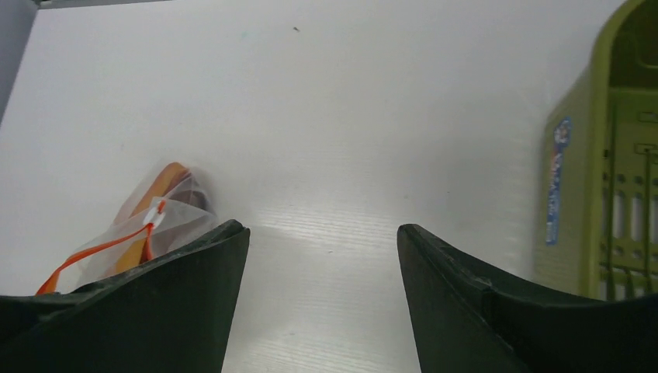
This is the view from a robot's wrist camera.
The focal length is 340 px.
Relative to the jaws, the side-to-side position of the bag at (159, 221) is 19 cm left.
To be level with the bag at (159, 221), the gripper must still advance 13 cm.
